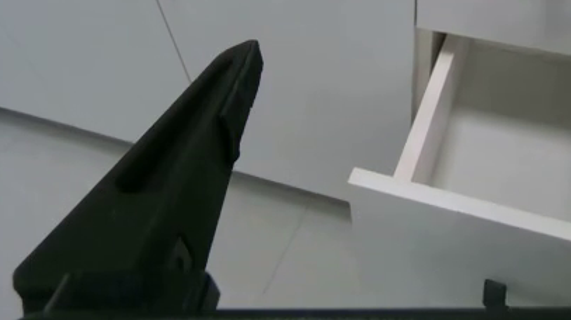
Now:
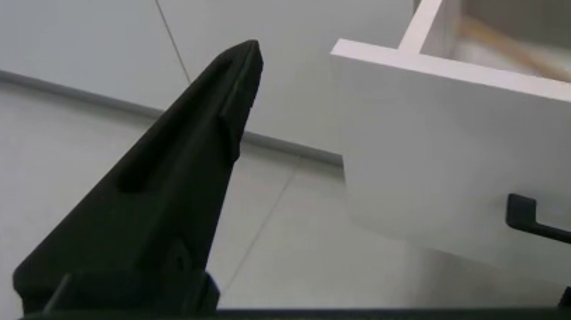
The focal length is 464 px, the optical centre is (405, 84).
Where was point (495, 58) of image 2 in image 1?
[481, 136]
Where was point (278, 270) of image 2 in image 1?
[291, 305]
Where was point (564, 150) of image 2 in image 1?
[524, 260]
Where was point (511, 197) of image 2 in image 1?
[488, 280]
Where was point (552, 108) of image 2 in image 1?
[513, 235]
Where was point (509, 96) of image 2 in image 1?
[482, 224]
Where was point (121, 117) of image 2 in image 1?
hidden
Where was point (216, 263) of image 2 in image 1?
[237, 299]
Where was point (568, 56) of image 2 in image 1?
[543, 135]
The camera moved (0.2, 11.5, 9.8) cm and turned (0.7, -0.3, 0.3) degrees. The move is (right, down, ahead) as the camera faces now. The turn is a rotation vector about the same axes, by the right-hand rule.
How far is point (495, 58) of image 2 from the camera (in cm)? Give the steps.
In image 1: (481, 136)
Lens distortion: small
Corrected for the turn = (481, 136) rotated by (-0.7, 0.3, -0.3) degrees = (484, 141)
Parallax in y = 141 - 58 = 83 px
Pixels from centre = 141 - 84 = 57 px
Depth = (focal length × move down - pixels from centre × move ahead) / parallax = (464 × 11.5 - 57 × 9.8) / 83 = (5336 - 558.6) / 83 = 4777.4 / 83 = 57.6 cm
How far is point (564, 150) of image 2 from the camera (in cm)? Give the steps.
In image 1: (524, 260)
Lens distortion: small
Corrected for the turn = (524, 260) rotated by (-0.7, 0.3, -0.3) degrees = (528, 266)
Parallax in y = 266 - 150 = 116 px
Pixels from centre = 266 - 84 = 182 px
Depth = (focal length × move down - pixels from centre × move ahead) / parallax = (464 × 11.5 - 182 × 9.8) / 116 = (5336 - 1783.6) / 116 = 3552.4 / 116 = 30.6 cm
